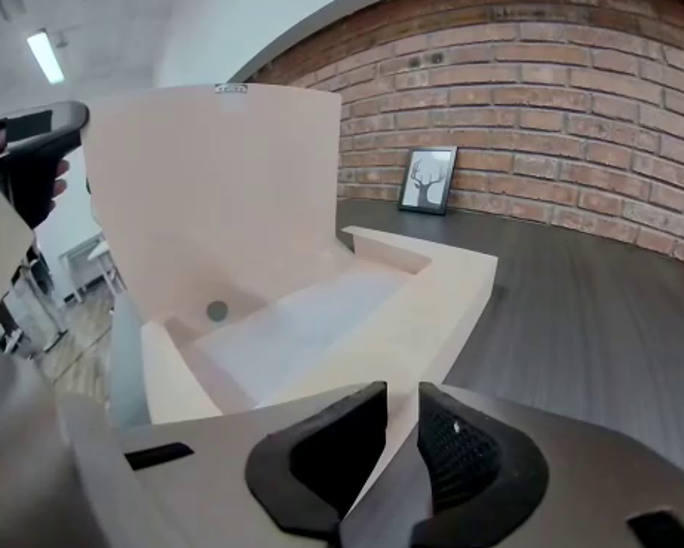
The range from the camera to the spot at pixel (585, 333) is 0.146m.
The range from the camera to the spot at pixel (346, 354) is 0.138m.
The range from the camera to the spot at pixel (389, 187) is 0.730m.
